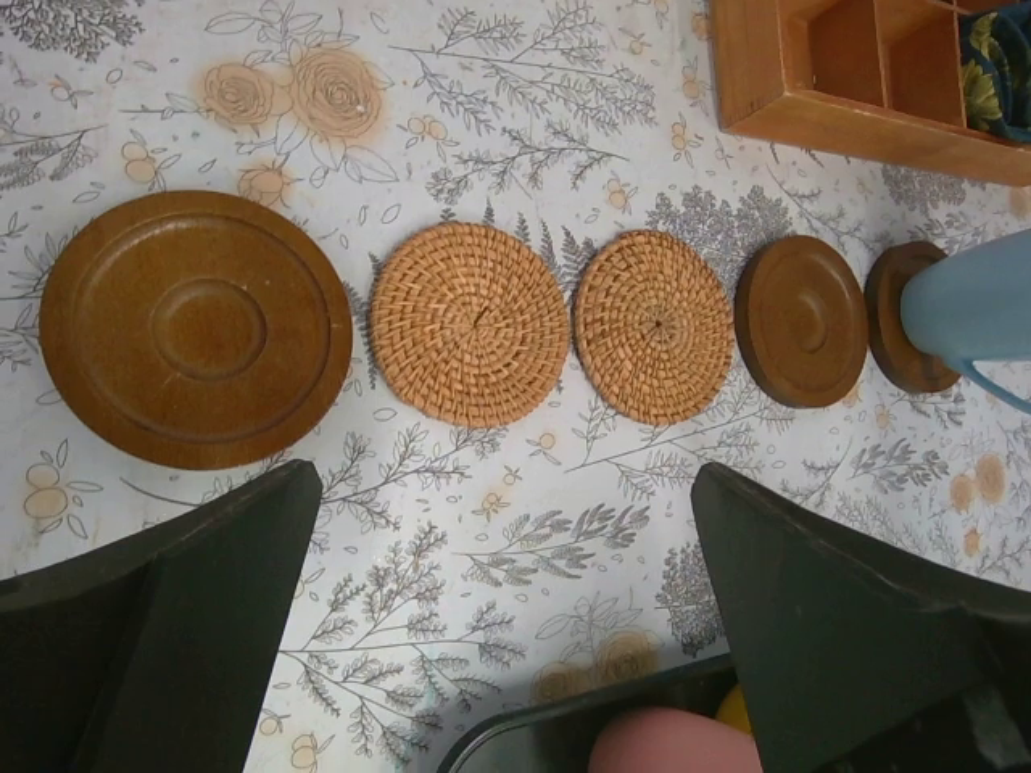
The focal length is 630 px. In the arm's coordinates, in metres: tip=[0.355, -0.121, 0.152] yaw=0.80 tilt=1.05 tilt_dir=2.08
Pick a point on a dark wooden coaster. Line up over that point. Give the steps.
Dark wooden coaster: pixel (799, 314)
Going straight down, the gripper lands at: (364, 466)
Error right in the picture ≈ 0.266 m
Error up in the picture ≈ 0.094 m
Picture right, in the arm's axes = (cos(yaw), sin(yaw)) = (cos(0.80), sin(0.80)) = (0.697, 0.717)
Picture up, in the arm's axes = (-sin(yaw), cos(yaw)) = (-0.717, 0.697)
Move = error right × picture right + error up × picture up = 0.266 × (0.697, 0.717) + 0.094 × (-0.717, 0.697) = (0.118, 0.256) m
Goal = tip + move = (0.355, -0.121) + (0.118, 0.256) = (0.473, 0.135) m
Distance to move = √(0.118² + 0.256²) = 0.282 m
Lined up already (within 0.02 m)? 0.282 ≥ 0.02, so no
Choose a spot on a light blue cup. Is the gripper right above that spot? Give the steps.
Light blue cup: pixel (964, 305)
Going straight down, the gripper lands at: (364, 466)
Error right in the picture ≈ 0.354 m
Error up in the picture ≈ 0.099 m
Picture right, in the arm's axes = (cos(yaw), sin(yaw)) = (cos(0.80), sin(0.80)) = (0.697, 0.717)
Picture up, in the arm's axes = (-sin(yaw), cos(yaw)) = (-0.717, 0.697)
Move = error right × picture right + error up × picture up = 0.354 × (0.697, 0.717) + 0.099 × (-0.717, 0.697) = (0.176, 0.323) m
Goal = tip + move = (0.355, -0.121) + (0.176, 0.323) = (0.531, 0.202) m
Distance to move = √(0.176² + 0.323²) = 0.368 m
Lined up (within 0.02 m)? 0.368 ≥ 0.02, so no
